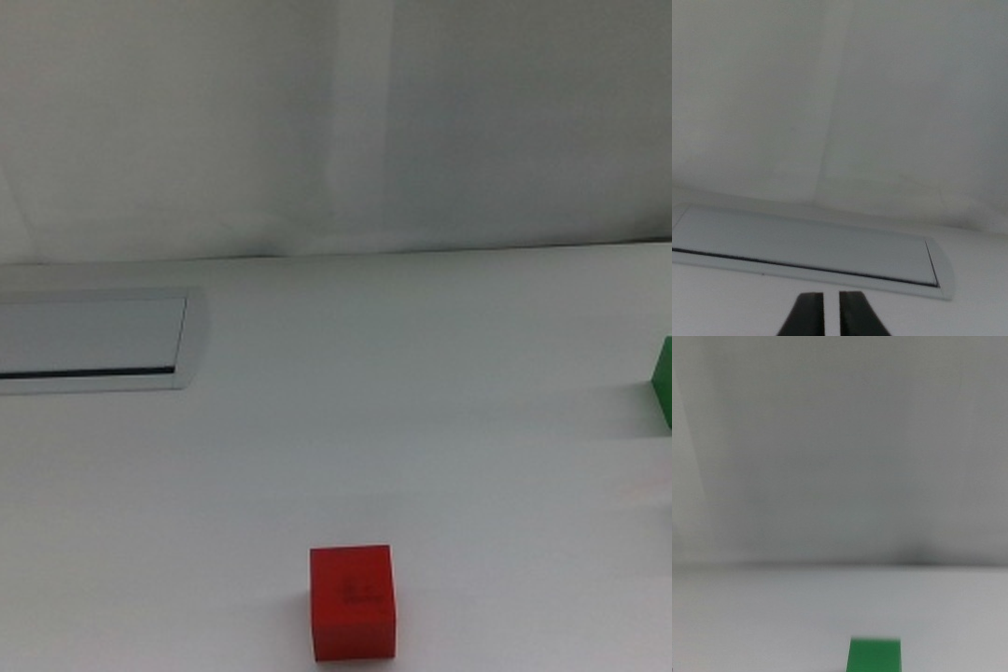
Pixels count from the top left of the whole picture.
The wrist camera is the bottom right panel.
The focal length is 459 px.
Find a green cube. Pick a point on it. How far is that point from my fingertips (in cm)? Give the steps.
Where the fingertips would meet: pixel (866, 646), depth ≈ 11.9 cm
Green cube: pixel (875, 667), depth ≈ 42.9 cm
Ahead = object depth - fingertip depth = 42.9 - 11.9 = 31.0 cm
Right of the fingertips ≈ 2.7 cm
Down from the fingertips ≈ 10.4 cm
Distance = √(ahead² + right² + down²) = √(31.0² + 2.7² + 10.4²) = 32.8 cm
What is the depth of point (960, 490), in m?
0.585
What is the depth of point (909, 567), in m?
0.666
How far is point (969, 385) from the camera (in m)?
0.506
